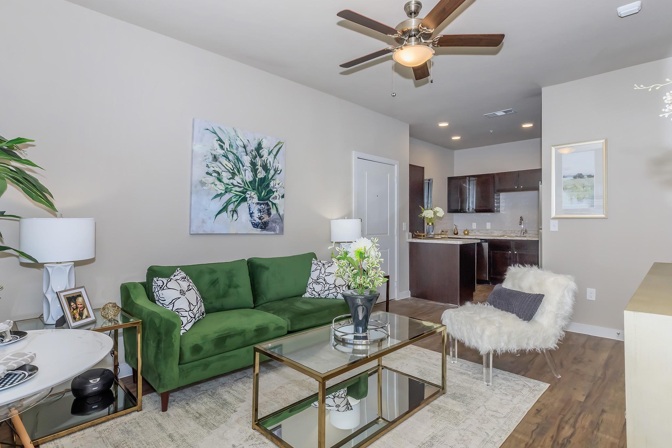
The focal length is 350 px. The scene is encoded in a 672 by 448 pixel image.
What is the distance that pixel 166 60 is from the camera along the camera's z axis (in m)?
3.08

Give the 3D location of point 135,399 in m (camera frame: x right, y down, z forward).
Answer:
(-1.34, 1.18, 2.34)

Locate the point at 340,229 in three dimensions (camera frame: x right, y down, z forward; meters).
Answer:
(0.05, 0.07, 4.15)

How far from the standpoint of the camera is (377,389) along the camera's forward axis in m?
2.39

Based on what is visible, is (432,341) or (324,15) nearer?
(324,15)

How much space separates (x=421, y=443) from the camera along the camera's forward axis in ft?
6.26

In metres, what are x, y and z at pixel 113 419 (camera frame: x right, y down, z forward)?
(-1.36, 1.20, 2.13)

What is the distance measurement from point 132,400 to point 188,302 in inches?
27.9

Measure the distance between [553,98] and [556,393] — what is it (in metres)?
3.26

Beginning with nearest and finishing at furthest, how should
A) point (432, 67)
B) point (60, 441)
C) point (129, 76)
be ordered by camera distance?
point (60, 441), point (129, 76), point (432, 67)

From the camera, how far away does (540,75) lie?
3.85 m

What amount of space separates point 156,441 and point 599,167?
4647 mm

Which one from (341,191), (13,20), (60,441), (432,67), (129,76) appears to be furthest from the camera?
(341,191)

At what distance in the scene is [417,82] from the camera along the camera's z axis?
399cm

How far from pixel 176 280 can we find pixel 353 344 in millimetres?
1441

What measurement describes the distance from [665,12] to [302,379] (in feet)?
12.7

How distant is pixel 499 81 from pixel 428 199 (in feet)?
10.8

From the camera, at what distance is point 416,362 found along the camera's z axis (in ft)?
9.99

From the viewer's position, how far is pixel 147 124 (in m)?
2.96

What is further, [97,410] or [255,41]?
[255,41]

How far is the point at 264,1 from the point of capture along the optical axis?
2.59m

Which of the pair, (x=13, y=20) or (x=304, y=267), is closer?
(x=13, y=20)

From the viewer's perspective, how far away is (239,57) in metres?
3.48
